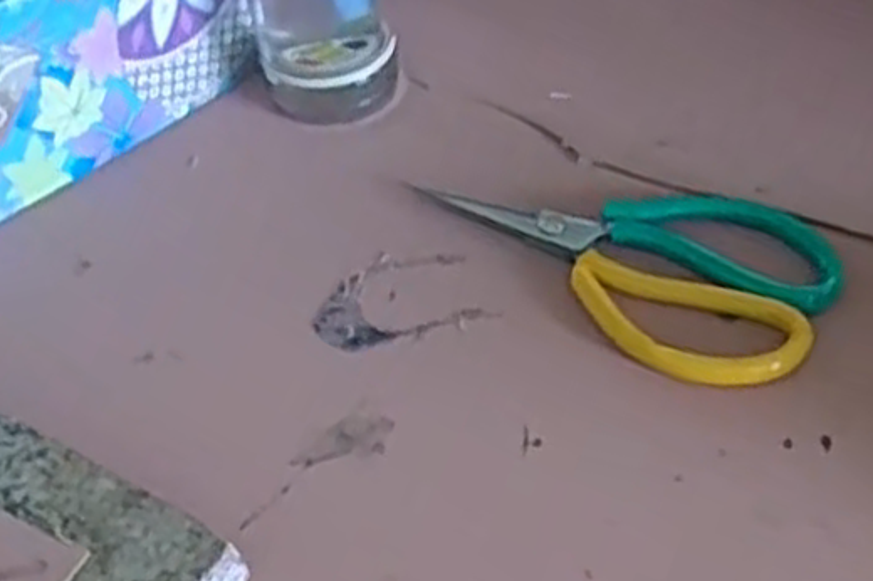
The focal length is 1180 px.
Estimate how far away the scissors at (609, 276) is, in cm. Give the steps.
Opposite edges: (409, 184), (841, 290)
Physical size across the line of sight ≈ 19.2 cm
Apparent size = sqrt((841 - 409)^2 + (290 - 184)^2) = 445 px
Distance = focal length * physical size / apparent size = 1180 * 19.2 / 445 = 50.9 cm
